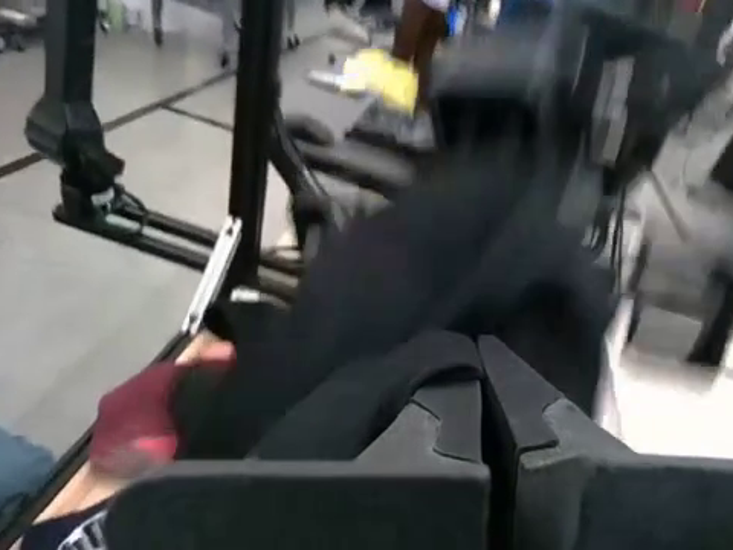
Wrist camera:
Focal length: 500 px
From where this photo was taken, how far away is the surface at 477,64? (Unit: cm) 18.3 cm.
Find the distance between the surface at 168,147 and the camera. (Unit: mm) 2714 mm.
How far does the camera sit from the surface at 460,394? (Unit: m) 0.078 m.
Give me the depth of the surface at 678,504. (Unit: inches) 1.3 in.
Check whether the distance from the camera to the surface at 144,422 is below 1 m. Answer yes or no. Yes.
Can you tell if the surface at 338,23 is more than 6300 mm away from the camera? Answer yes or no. No.
